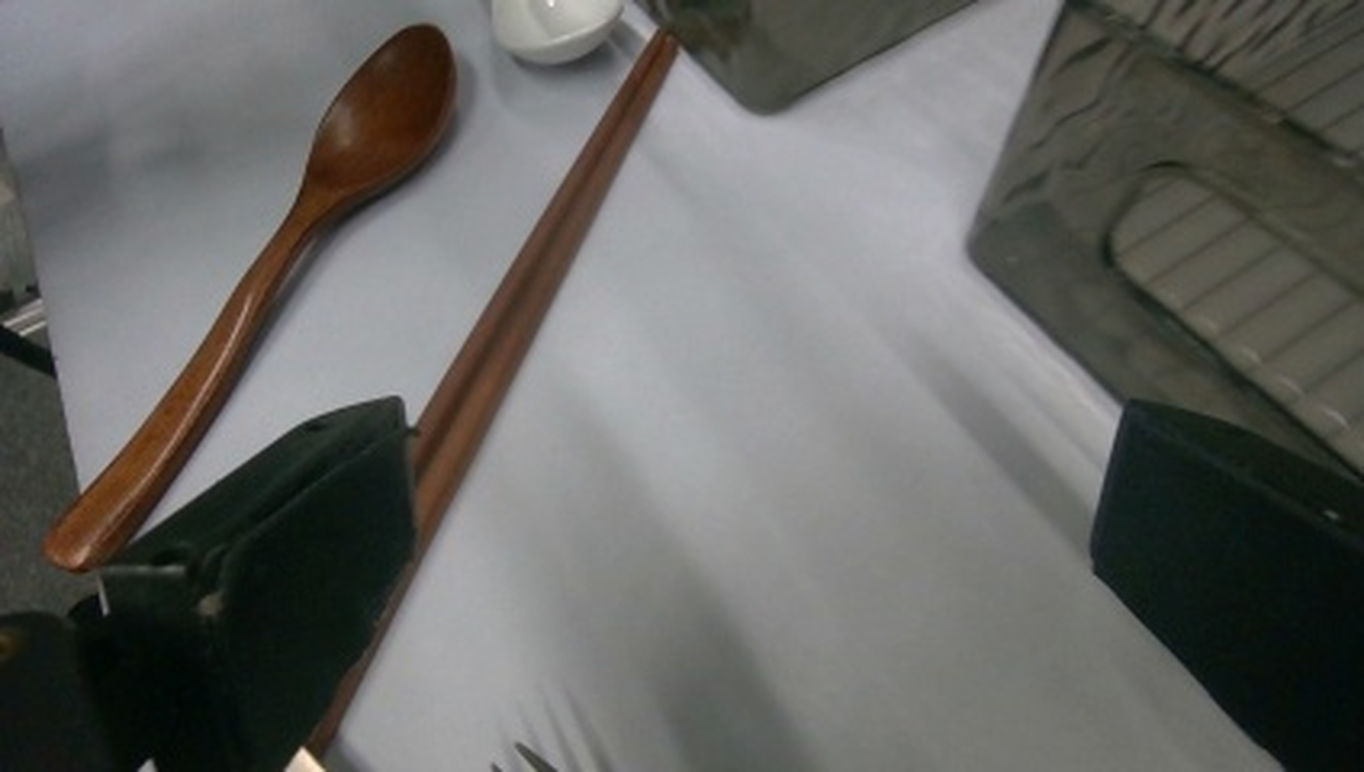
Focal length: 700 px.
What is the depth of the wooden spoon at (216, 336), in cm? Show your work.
Physical span ≈ 17.8 cm
Edge pixels: (46, 552), (449, 42)
Apparent span = √((449 - 46)² + (552 - 42)²) = 650 px
Distance = focal length · physical span / apparent span = 700 · 17.8 / 650 = 19.2 cm
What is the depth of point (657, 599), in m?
0.156
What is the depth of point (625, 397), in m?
0.180
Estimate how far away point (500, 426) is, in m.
0.180
